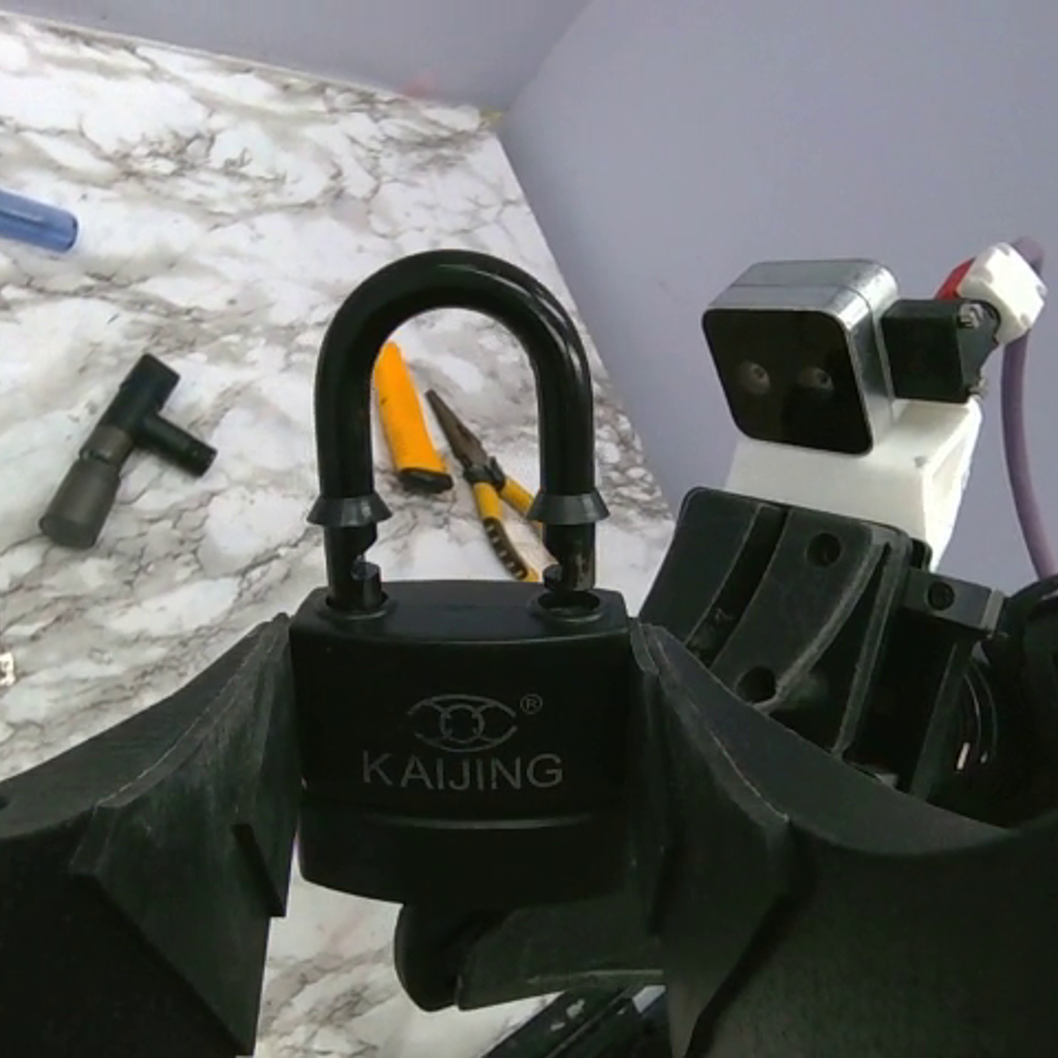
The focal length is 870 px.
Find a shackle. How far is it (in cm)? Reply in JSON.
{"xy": [430, 281], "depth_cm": 12.3}
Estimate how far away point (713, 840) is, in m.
0.09
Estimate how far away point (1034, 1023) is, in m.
0.04
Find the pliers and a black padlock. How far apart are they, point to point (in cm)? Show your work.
Pliers: at (494, 490), depth ≈ 64.0 cm
Black padlock: at (461, 704), depth ≈ 12.5 cm
Difference across the image ≈ 6.0 cm
Depth difference = 64.0 − 12.5 = 51.5 cm
Straight-line distance = √(difference across the image² + depth difference²) = √(6.0² + 51.5²) = 51.8 cm
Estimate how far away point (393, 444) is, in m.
0.60
